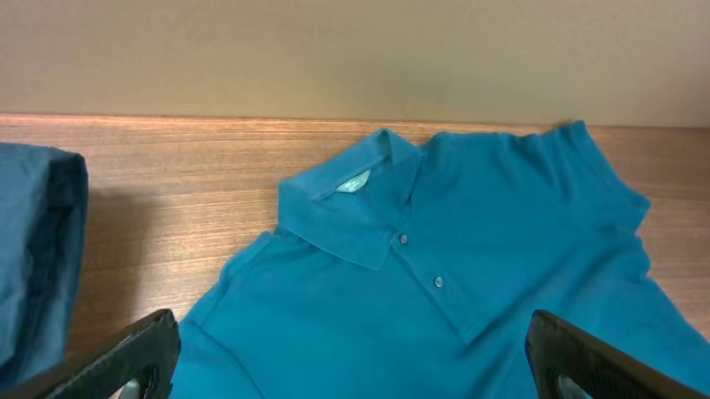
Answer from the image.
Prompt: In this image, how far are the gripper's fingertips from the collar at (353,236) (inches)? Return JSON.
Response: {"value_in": 11.8}

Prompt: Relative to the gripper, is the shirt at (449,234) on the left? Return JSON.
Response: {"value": false}

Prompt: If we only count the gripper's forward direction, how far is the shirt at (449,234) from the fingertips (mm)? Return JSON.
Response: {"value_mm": 294}

